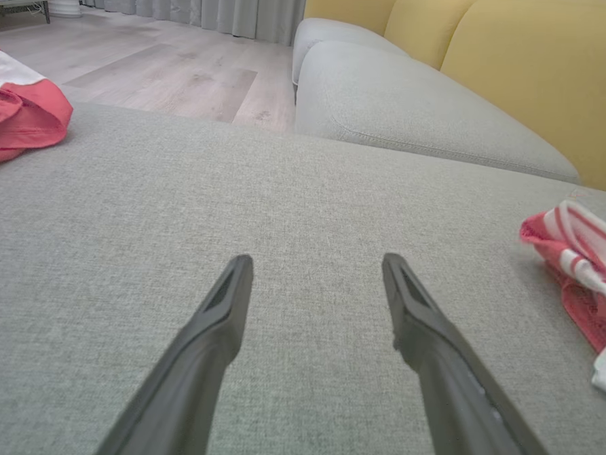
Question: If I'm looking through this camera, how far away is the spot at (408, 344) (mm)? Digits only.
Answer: 82

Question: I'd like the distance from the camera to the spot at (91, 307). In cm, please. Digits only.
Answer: 15.8

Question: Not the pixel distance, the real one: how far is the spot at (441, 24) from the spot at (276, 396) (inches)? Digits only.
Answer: 73.9

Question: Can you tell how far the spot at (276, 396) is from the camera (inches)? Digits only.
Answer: 5.5

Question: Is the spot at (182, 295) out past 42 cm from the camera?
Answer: No

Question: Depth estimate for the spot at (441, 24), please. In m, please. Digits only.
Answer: 1.555

